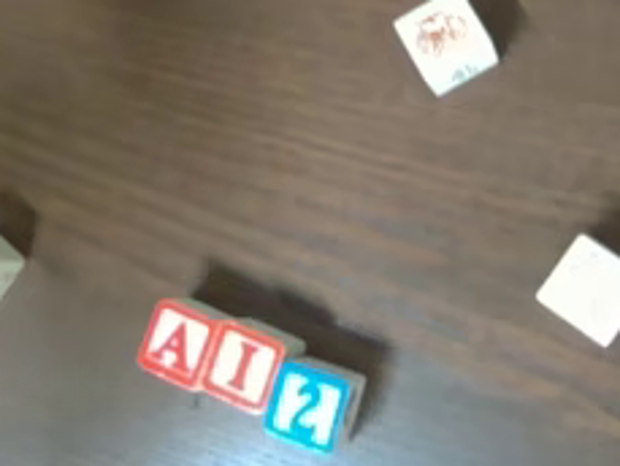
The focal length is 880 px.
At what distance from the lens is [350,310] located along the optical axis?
0.383m

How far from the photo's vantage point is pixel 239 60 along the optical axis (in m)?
0.407

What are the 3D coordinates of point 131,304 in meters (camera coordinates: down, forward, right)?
(0.033, 0.414, -0.084)

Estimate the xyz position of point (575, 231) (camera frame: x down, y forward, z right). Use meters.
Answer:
(-0.001, 0.358, 0.107)

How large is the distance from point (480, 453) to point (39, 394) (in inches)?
8.15

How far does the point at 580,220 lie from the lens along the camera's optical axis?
1.173ft

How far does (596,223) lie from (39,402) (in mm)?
267

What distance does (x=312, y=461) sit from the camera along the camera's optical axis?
383mm

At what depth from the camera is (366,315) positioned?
1.248 feet

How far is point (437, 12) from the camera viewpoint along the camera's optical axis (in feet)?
1.149

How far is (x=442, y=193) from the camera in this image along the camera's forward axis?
375 mm

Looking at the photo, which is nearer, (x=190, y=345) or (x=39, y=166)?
(x=190, y=345)

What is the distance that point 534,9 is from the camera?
1.210 feet

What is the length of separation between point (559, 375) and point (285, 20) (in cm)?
19.5

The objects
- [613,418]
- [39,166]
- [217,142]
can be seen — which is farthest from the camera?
[39,166]

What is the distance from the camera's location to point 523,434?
358mm

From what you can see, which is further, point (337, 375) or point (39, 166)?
point (39, 166)

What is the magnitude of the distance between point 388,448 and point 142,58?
0.700 feet

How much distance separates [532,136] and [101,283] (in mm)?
208

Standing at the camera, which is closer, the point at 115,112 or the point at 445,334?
the point at 445,334

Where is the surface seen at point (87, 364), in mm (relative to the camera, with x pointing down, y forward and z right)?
(61, 418, -105)

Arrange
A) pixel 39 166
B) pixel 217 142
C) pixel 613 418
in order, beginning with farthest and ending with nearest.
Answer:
1. pixel 39 166
2. pixel 217 142
3. pixel 613 418

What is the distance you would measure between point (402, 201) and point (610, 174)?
8.5cm
